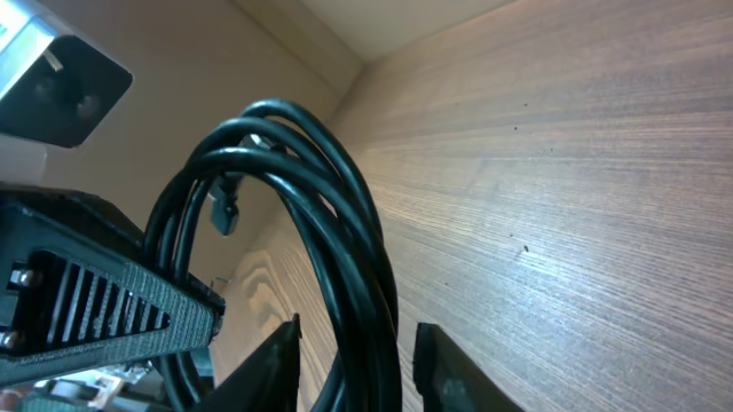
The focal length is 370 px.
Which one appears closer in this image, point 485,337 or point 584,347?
point 584,347

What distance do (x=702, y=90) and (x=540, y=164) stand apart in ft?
0.42

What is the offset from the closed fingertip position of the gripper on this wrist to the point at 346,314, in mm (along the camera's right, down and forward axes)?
(-4, -5, 9)

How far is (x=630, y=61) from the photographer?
342mm

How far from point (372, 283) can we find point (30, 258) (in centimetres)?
11.6

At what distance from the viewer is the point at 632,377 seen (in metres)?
0.22

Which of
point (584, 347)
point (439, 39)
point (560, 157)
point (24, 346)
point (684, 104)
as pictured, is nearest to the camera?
point (24, 346)

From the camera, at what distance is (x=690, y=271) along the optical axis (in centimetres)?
22.6

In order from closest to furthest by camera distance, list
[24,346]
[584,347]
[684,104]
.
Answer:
[24,346] < [584,347] < [684,104]

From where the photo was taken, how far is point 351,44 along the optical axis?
0.95 meters

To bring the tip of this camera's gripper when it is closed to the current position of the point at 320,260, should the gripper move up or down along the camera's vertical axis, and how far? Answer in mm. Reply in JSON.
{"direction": "up", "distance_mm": 19}

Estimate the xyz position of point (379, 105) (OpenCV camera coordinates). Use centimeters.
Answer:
(3.5, -20.4, 76.3)

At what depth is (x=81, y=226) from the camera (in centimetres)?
13.2

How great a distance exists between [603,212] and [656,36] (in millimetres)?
184

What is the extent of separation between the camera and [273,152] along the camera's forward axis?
0.368ft

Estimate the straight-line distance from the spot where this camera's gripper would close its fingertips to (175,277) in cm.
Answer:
8.2

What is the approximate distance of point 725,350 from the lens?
0.649ft

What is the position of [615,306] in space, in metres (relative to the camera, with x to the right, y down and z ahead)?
(0.170, 0.068, 0.248)

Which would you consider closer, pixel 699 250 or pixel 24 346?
pixel 24 346

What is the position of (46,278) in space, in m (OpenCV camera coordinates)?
(-0.110, 0.025, 0.127)

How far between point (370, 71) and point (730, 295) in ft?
2.77

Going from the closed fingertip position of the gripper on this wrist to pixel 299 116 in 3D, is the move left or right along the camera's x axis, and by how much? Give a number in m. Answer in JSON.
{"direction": "left", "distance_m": 0.020}

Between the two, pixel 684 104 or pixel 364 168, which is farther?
pixel 364 168

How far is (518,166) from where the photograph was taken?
38.2 cm

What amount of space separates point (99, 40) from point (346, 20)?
53.0 cm

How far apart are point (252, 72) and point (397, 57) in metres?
0.35

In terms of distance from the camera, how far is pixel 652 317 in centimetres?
22.9
